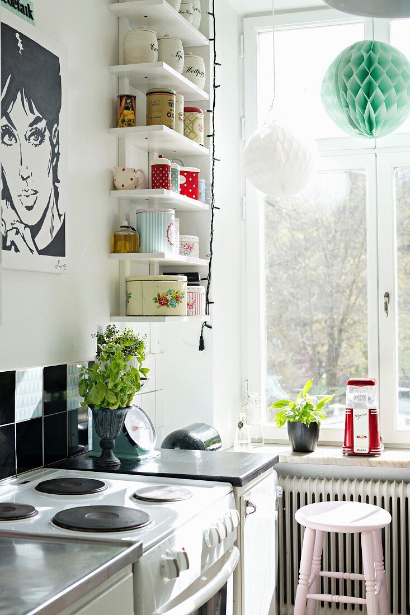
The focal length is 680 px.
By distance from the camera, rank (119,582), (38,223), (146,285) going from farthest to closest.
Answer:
(146,285)
(38,223)
(119,582)

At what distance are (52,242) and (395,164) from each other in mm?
1781

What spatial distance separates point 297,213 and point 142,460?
1590 mm

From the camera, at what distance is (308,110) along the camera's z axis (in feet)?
10.5

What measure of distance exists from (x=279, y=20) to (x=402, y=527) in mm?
2320

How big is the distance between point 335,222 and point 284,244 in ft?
0.83

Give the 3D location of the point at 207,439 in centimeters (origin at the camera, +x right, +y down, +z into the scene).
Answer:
(1, 46, 240)

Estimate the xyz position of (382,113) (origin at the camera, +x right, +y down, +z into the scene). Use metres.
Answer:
(0.66, -0.72, 2.54)

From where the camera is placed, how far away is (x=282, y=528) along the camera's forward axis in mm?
2924

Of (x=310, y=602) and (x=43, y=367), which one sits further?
(x=310, y=602)

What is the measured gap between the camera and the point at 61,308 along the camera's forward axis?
6.59 feet

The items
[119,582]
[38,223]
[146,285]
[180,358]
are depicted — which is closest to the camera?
[119,582]

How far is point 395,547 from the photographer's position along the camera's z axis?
9.09 ft

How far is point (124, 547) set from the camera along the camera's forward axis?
1274 mm

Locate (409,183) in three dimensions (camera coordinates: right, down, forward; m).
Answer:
(0.92, -0.56, 3.08)

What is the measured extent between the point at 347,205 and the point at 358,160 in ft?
0.69

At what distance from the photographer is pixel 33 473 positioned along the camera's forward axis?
1863mm

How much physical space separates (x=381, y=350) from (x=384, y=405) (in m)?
0.25

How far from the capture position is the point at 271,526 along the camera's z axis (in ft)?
7.37

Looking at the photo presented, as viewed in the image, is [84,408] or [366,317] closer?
[84,408]

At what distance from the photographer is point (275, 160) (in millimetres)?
2520

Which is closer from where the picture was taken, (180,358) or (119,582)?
(119,582)

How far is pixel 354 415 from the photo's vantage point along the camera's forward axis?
9.27ft
